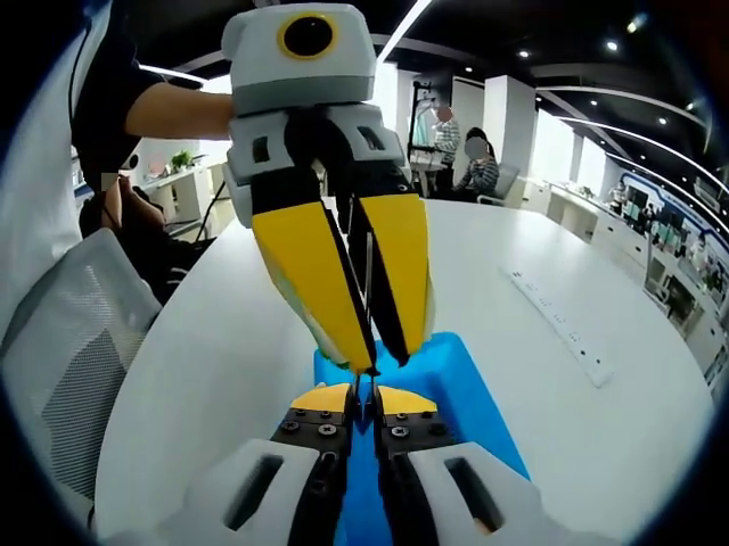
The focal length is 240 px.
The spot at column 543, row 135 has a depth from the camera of 3269 millimetres.
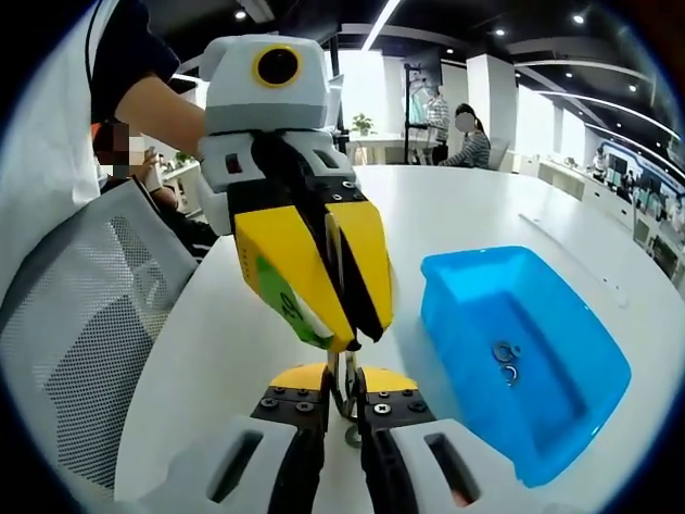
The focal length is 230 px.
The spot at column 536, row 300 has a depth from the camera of 150 millimetres.
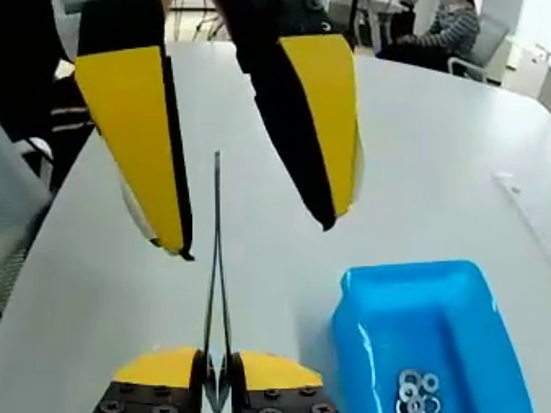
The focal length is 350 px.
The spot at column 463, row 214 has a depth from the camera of 367 millimetres.
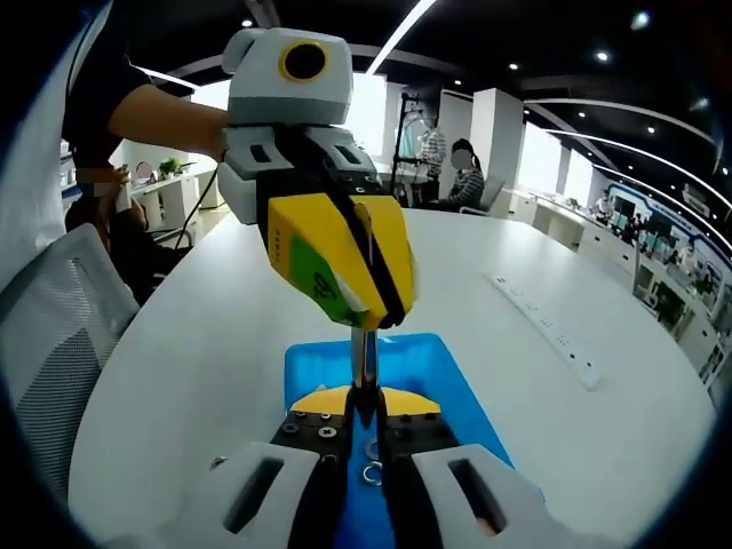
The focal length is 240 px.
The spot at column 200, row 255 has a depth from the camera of 389 millimetres.
